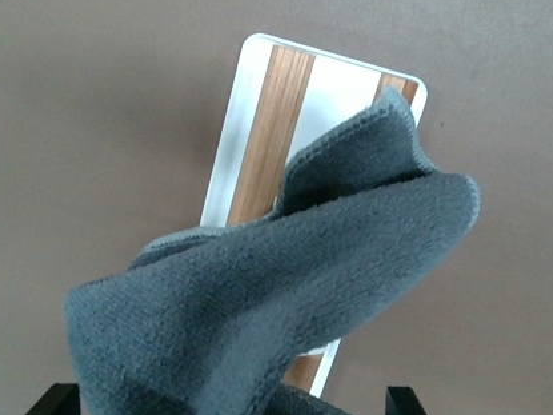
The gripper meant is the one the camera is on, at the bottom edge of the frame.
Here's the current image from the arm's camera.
Question: You're looking through the wrist camera. How would you move to aim straight at the dark-grey cloth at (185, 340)? (in cm) Roughly is fine. Leave out the unit. Use signs: + is right and up.
Answer: [-1, 2]

Question: Compute the depth of the dark-grey cloth in camera coordinates. (in cm) Roughly is fine. Leave out the unit.
Answer: 15

